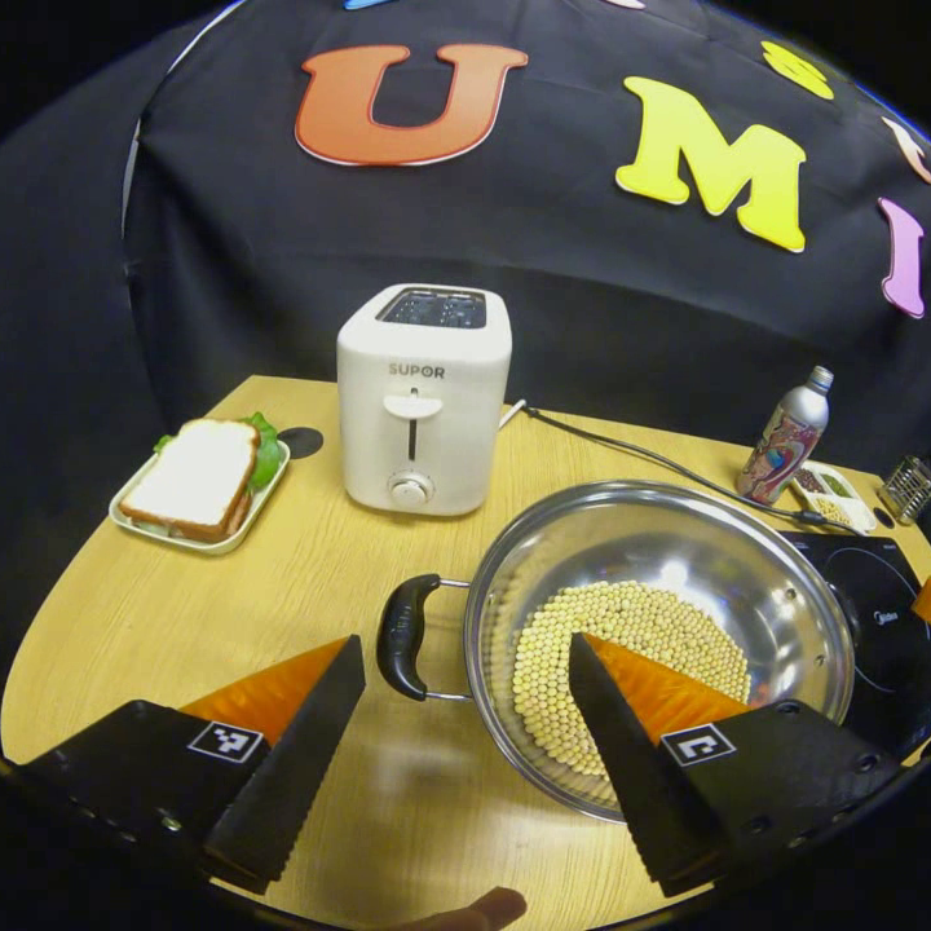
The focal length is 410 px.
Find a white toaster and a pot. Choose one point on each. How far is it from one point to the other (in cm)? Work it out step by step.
White toaster: at (427, 334), depth: about 25.7 cm
Pot: at (617, 532), depth: about 28.1 cm
Difference in the image plane: about 20.2 cm
Depth difference = 28.1 - 25.7 = 2.4 cm
Total distance = sqrt(difference in the image plane^2 + depth difference^2) = sqrt(20.2^2 + 2.4^2) = 20.3 cm
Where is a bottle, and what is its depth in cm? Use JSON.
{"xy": [789, 437], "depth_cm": 35.1}
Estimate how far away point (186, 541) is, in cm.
24.3
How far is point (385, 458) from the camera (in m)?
0.29
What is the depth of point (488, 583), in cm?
20.2
